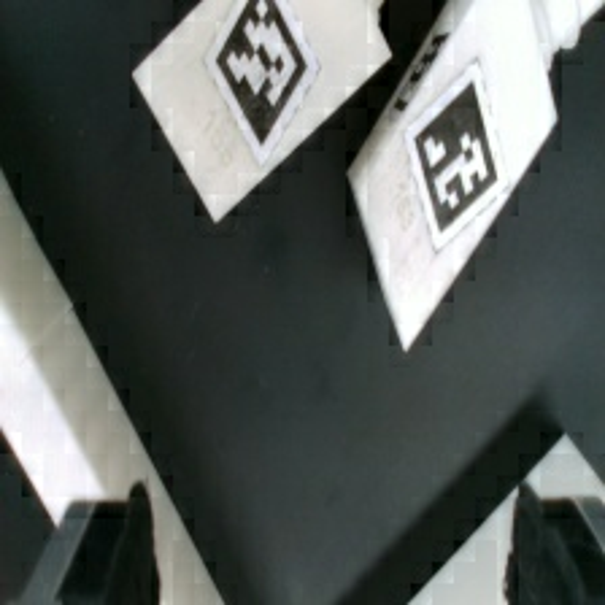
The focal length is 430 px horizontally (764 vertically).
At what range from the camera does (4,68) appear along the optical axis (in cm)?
16.2

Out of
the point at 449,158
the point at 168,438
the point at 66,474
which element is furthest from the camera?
the point at 168,438

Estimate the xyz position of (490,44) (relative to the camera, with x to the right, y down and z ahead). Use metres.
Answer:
(0.056, -0.043, 0.130)

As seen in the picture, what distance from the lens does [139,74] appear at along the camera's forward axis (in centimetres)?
12.9

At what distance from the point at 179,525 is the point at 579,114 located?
18.9cm

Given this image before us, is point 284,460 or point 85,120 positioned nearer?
point 85,120

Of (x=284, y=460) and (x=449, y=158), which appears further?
(x=284, y=460)

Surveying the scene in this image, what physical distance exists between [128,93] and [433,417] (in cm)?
14.5

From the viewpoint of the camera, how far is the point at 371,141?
15.4 cm

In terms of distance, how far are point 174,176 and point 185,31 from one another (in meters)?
0.047

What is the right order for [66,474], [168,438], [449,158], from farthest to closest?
[168,438] > [66,474] > [449,158]

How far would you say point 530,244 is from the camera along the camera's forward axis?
0.175 m

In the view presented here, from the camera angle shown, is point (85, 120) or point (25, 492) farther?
point (25, 492)

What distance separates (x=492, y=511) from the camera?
0.193 m

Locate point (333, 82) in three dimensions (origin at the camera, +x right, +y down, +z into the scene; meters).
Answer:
(0.008, -0.037, 0.132)

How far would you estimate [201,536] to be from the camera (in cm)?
19.3

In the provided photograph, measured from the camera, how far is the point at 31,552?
0.194 m

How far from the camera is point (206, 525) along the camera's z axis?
0.192 meters

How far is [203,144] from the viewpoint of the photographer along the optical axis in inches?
5.24

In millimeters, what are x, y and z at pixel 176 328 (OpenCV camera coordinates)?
(-54, 7, 178)

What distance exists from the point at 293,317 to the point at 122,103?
8.1cm

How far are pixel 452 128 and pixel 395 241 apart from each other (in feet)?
0.086
